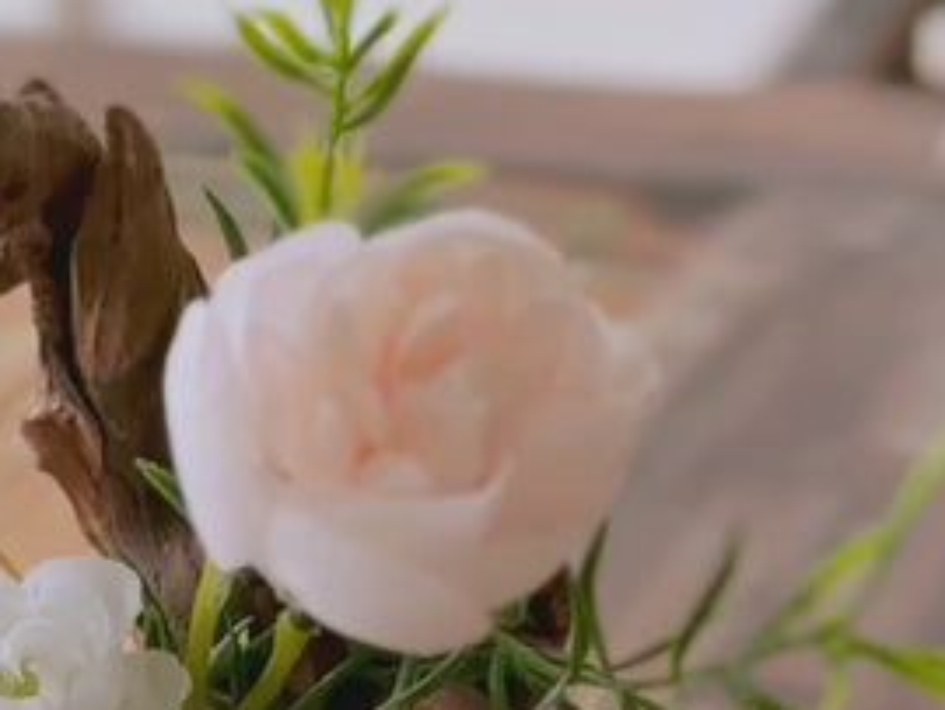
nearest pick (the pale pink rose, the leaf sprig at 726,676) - The pale pink rose
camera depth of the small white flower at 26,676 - 474 mm
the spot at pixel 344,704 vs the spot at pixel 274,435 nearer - The spot at pixel 274,435
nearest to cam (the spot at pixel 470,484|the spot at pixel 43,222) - The spot at pixel 470,484
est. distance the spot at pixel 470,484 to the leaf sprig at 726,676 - 74 mm
